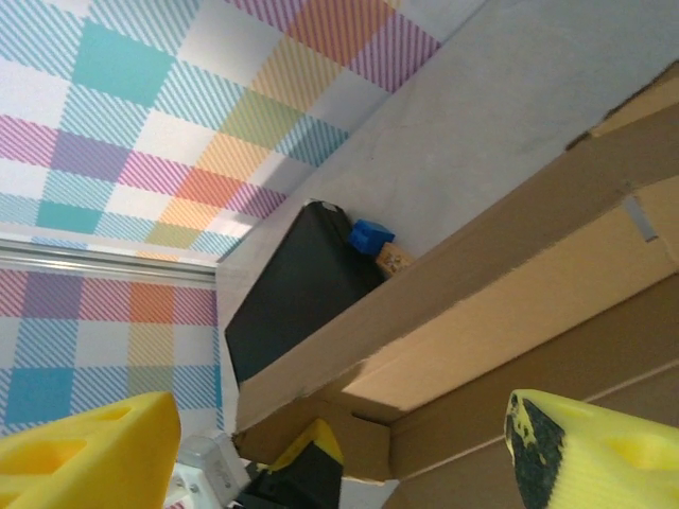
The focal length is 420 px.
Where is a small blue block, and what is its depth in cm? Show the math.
Pixel: (368, 235)
Opposite edges: (353, 227), (382, 246)
Span in the image = sqrt((382 - 353)**2 + (246 - 227)**2) = 35 px
Physical span ~ 4.2 cm
Distance = focal length * physical span / span in the image = 420 * 4.2 / 35 = 50.4 cm
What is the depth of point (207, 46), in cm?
45.3
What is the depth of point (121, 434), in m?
0.072
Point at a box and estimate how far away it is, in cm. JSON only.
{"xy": [550, 296], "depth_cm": 27.8}
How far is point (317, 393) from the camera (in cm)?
32.7
